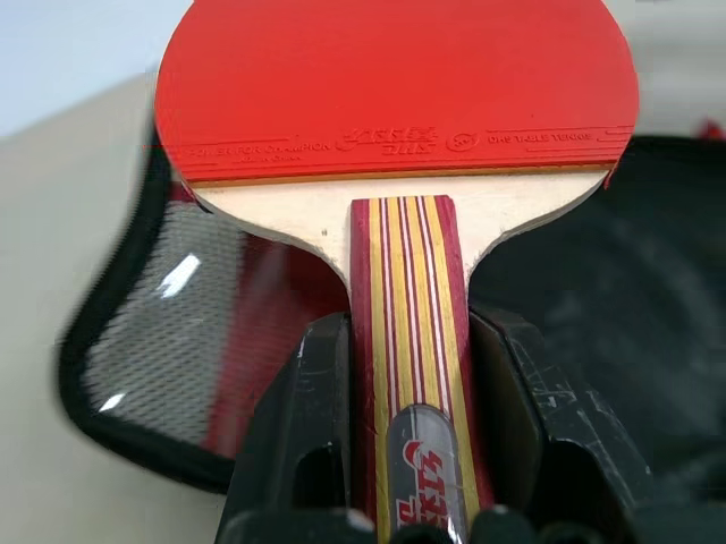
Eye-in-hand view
**Question:** Judging by depth only, is the surface at [180, 252] nearer to the viewer than the surface at [621, 113]?
**Answer:** no

**Question:** Distance from camera: which is greater, the surface at [610, 341] or the surface at [414, 210]?
**Answer:** surface at [610, 341]

**Question:** Is the surface at [387, 438] or is the surface at [121, 252] the farther one from the camera?
**Answer:** surface at [121, 252]

**Question:** I'd like to know the distance between the surface at [387, 438] and the surface at [621, 113]. Report lengths in millimeters.
**Answer:** 98

**Question:** I'm checking: the surface at [484, 98] further than 50 millimeters from the camera?
**Answer:** yes

**Question:** Compute the norm of the vector from the surface at [121, 252] to the surface at [484, 98]. Report lengths in millimeters.
**Answer:** 151

**Question:** Judging from the image, how far is the surface at [414, 210] from the surface at [180, 252] (millimeters)?
**Answer:** 129

